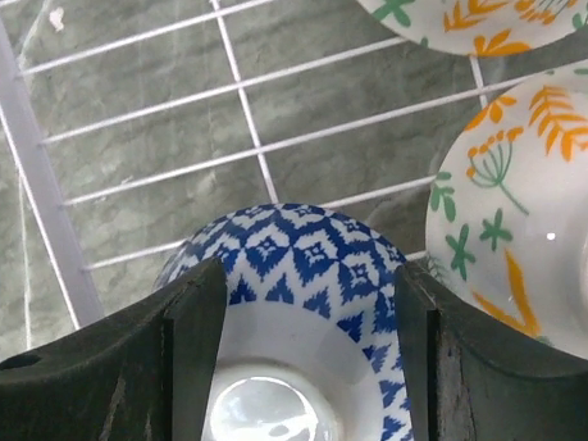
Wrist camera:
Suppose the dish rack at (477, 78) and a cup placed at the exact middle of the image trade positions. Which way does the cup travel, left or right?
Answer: right
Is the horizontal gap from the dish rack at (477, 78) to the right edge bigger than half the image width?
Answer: no
